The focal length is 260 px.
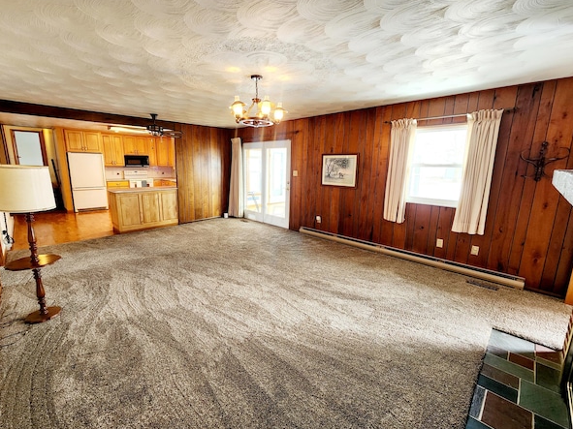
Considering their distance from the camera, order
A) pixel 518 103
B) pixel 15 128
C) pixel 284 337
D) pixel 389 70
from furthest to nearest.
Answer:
pixel 15 128, pixel 518 103, pixel 389 70, pixel 284 337

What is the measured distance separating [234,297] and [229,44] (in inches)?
94.6

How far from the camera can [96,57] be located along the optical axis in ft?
7.38

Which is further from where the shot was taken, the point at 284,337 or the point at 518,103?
the point at 518,103

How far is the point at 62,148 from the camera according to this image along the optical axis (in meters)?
6.66

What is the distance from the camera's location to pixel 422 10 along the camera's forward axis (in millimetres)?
1583

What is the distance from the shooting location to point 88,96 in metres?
3.56

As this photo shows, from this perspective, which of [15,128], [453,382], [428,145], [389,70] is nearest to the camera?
[453,382]

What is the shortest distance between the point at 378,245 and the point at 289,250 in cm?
153

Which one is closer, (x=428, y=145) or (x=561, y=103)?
(x=561, y=103)

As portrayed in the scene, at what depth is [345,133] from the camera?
4.69 m

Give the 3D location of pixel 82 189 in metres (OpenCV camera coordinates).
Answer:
(-5.72, -0.71, 7.05)

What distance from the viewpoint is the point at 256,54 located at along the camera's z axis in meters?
2.21

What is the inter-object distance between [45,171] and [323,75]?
2713 mm

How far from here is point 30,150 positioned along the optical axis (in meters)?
7.03

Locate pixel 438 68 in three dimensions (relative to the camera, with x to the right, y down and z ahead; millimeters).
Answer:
(1501, -1448, 2586)

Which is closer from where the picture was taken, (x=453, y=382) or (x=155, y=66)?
(x=453, y=382)

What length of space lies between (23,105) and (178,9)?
13.8 ft

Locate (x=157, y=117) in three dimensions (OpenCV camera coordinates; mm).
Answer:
(-2699, -2024, 5285)

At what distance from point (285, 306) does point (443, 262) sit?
2555 millimetres

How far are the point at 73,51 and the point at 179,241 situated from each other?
3.26 meters

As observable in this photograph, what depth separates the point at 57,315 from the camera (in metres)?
2.36

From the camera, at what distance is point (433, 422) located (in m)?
1.51
